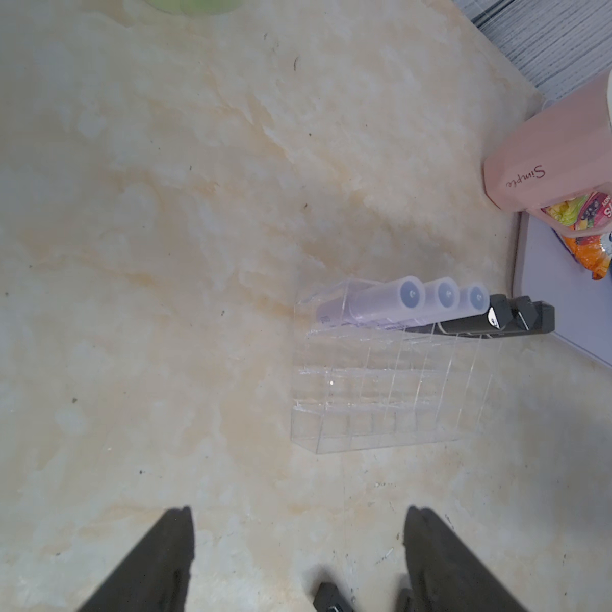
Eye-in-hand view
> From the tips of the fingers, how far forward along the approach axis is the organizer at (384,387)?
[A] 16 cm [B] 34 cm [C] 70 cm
[A]
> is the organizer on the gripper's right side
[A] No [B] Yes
[B]
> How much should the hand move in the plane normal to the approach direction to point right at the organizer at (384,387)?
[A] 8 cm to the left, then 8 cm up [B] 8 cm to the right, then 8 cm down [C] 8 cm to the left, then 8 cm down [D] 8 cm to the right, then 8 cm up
[B]
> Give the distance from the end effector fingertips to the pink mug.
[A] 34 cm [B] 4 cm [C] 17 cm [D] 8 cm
[A]
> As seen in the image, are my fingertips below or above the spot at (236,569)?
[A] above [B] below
[A]
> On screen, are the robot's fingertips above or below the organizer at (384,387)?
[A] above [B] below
[B]
